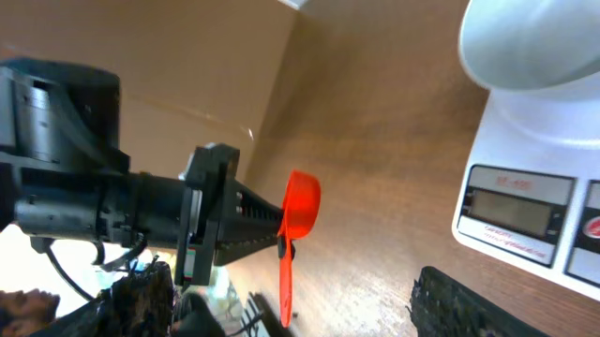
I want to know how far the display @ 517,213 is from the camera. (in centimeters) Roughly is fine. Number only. 20
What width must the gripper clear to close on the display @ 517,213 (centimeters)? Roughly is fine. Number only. 2
